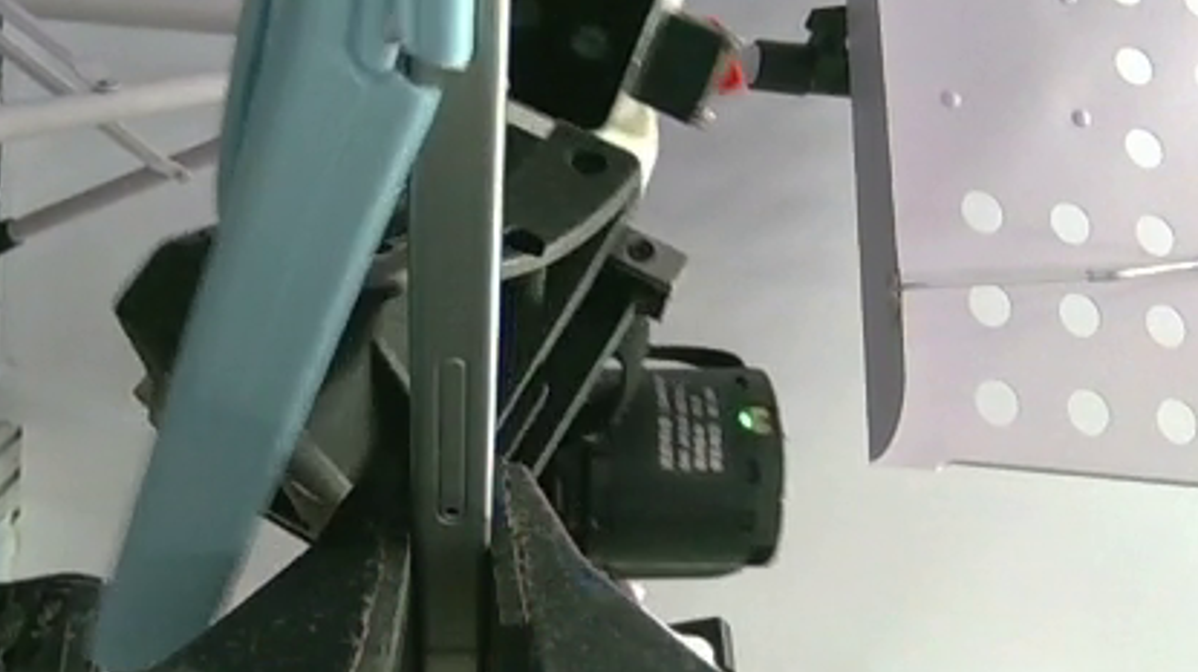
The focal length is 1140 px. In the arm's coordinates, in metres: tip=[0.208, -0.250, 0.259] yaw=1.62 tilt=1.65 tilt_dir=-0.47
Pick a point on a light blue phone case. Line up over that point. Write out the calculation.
Light blue phone case: pixel (321, 162)
Where the gripper would land: left of the image
Error right in the image: about 0.057 m
Error up in the image: about -0.024 m
Image right, in the arm's axes = (cos(yaw), sin(yaw)) = (cos(1.62), sin(1.62)) = (-0.049, 0.999)
Image up, in the arm's axes = (-sin(yaw), cos(yaw)) = (-0.999, -0.049)
Move = error right * image right + error up * image up = 0.057 * (-0.049, 0.999) + (-0.024) * (-0.999, -0.049) = (0.021, 0.058) m
New position = tip + move = (0.208, -0.250) + (0.021, 0.058) = (0.229, -0.192) m
Length of the move = sqrt(0.021^2 + 0.058^2) = 0.062 m
Already lined up (within 0.02 m)? 0.062 >= 0.02, so no
